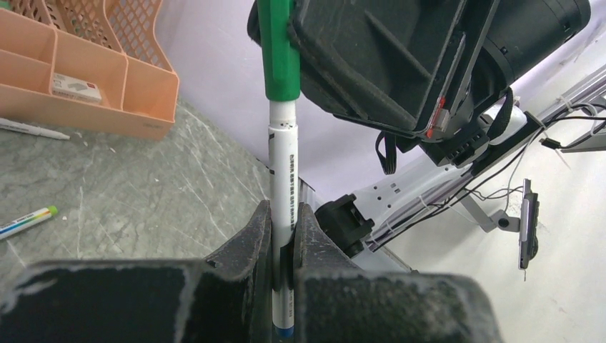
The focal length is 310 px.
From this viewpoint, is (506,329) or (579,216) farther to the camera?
(506,329)

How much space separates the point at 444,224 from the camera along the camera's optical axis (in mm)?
1059

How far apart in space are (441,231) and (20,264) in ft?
3.598

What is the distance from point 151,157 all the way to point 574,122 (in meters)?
0.828

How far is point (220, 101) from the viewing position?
696 millimetres

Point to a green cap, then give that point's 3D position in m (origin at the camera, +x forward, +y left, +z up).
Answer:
[277,50], at (0.085, 0.007, 0.034)

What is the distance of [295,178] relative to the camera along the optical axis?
107 mm

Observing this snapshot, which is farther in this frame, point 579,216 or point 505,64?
point 579,216

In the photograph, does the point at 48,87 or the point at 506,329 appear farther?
the point at 506,329

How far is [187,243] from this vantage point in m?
0.397

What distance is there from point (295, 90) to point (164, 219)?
0.359 meters

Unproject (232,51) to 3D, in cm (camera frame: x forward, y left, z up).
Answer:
(64.4, 14.6, 25.6)

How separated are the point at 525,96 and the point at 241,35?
667 millimetres

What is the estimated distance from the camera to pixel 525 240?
57.9cm

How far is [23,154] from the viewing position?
318 millimetres

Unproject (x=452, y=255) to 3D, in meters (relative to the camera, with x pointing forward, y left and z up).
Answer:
(1.120, -0.550, -0.299)

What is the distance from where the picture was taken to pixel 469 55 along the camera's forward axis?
0.141 m

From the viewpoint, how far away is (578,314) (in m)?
1.281
